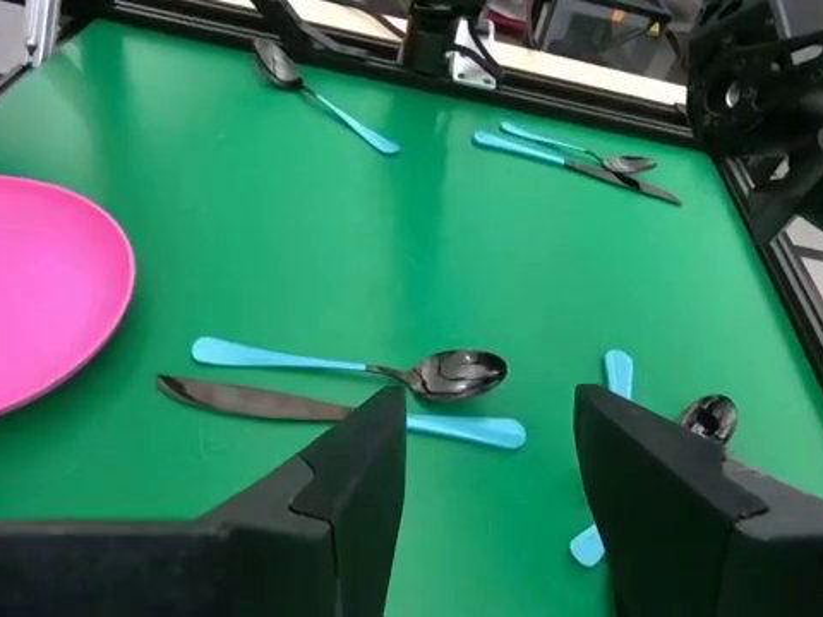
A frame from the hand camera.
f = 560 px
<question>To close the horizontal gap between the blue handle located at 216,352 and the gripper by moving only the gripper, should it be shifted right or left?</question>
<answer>left</answer>
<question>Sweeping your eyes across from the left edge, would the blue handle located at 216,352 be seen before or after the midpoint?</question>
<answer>before</answer>
